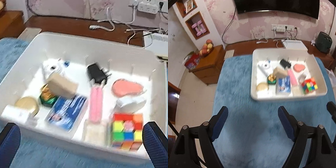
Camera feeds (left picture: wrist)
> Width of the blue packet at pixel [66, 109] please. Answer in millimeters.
About 61 mm.
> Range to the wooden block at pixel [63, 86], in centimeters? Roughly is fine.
About 33 cm.
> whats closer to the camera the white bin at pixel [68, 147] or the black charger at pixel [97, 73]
The white bin.
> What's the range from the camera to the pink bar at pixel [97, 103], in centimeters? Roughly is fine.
About 37 cm.
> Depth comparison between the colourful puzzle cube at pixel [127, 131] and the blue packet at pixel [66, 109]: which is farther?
The blue packet.
